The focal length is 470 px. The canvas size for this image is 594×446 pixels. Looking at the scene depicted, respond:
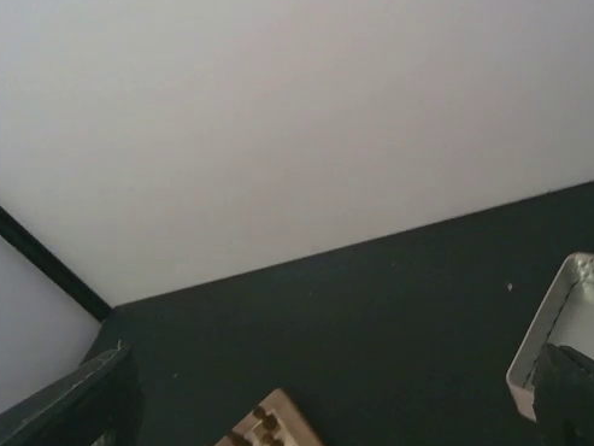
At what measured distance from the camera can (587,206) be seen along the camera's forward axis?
58.3 cm

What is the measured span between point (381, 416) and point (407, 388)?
0.04 metres

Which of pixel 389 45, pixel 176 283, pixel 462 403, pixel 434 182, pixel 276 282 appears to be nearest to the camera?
pixel 462 403

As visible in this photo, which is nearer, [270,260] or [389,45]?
[389,45]

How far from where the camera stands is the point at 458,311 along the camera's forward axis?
571 millimetres

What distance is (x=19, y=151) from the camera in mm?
829

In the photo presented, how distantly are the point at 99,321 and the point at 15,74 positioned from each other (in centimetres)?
56.8

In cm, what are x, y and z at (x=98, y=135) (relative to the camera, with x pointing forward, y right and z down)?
(77.1, -31.9, -14.1)

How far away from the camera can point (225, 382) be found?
0.69 meters

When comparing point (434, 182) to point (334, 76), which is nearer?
point (334, 76)

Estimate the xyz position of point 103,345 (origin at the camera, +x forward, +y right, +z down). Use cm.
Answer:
(93.8, -37.4, 23.6)

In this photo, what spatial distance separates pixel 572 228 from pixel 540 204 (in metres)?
0.07

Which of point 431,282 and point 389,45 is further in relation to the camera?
point 431,282

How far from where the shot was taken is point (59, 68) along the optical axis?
699 millimetres

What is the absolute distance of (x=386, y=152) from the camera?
684 millimetres

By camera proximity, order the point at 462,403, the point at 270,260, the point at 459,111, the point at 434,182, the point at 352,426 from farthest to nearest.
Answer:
1. the point at 270,260
2. the point at 434,182
3. the point at 459,111
4. the point at 352,426
5. the point at 462,403

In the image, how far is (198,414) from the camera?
670 mm

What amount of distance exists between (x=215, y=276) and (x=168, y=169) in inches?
10.37

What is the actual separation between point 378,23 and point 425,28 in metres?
0.06

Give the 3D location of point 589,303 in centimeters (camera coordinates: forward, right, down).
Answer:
(48.7, 31.3, 8.6)

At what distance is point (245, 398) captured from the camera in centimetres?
64.8

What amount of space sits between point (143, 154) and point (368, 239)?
397mm

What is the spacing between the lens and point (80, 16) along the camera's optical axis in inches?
25.00
